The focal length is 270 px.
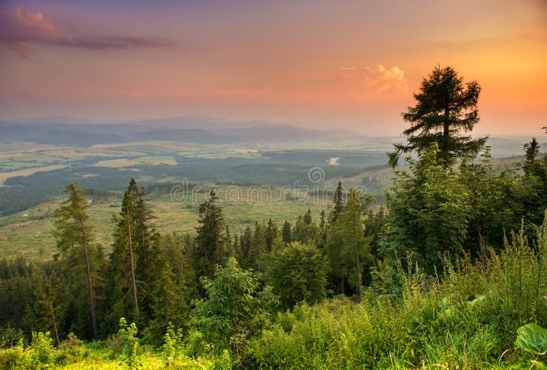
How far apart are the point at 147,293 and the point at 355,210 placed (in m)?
22.2

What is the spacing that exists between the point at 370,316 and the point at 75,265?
90.9 feet

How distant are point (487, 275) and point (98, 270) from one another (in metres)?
40.5

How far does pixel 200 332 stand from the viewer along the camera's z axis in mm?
6934

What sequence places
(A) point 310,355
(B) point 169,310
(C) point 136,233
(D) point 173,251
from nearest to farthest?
(A) point 310,355
(B) point 169,310
(C) point 136,233
(D) point 173,251

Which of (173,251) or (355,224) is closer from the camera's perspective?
(355,224)

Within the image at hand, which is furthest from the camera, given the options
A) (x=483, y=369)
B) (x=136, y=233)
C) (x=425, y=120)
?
(x=136, y=233)

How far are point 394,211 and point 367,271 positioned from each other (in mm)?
26354

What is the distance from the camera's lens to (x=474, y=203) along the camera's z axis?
8.77 meters

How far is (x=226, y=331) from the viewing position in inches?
260

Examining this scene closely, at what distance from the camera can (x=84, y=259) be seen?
24000 millimetres

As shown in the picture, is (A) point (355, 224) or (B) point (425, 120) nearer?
(B) point (425, 120)

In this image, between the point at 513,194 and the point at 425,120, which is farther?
the point at 425,120

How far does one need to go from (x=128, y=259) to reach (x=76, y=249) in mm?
4392

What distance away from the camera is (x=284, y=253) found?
24188 mm

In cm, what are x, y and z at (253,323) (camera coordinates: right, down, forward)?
(-55, 377, 723)

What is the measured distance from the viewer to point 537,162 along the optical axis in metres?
9.01

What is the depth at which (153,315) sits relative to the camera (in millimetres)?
24234

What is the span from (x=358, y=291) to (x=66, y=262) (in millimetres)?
28278

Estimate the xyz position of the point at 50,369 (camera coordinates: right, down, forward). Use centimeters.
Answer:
(-607, 504, 729)

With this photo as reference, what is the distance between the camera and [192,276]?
3253 centimetres

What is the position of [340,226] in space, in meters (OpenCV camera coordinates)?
(7.46, 4.58, 29.61)

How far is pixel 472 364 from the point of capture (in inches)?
117
